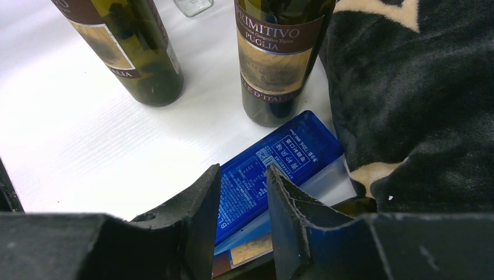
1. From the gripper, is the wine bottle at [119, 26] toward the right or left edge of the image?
Left.
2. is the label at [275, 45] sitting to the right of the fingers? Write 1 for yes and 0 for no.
1
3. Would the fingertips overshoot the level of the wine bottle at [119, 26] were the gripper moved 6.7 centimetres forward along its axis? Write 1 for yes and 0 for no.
0
